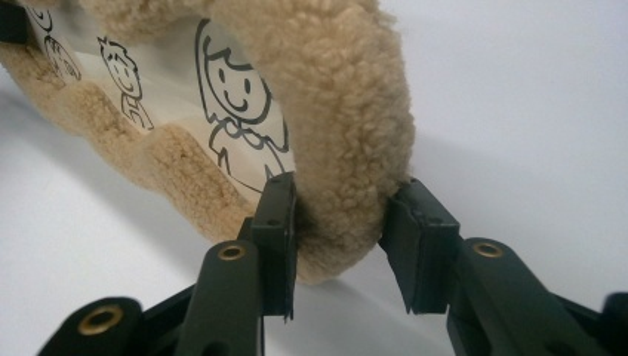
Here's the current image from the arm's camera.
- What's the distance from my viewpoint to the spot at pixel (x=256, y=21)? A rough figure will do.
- ~7 centimeters
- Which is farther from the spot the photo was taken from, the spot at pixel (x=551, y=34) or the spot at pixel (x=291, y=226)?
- the spot at pixel (x=551, y=34)
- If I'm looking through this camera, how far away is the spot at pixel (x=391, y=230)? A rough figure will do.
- ~9 centimeters
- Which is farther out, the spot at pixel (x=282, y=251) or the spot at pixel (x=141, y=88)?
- the spot at pixel (x=141, y=88)
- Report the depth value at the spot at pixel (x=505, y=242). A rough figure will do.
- ~16 centimeters
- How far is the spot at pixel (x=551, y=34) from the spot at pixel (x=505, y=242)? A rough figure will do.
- ~18 centimeters
